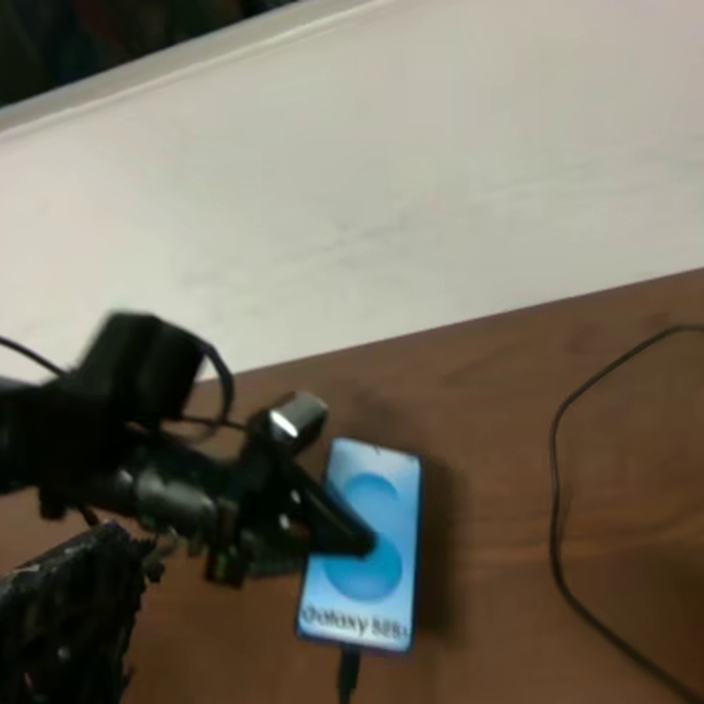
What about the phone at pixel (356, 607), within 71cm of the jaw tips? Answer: Yes
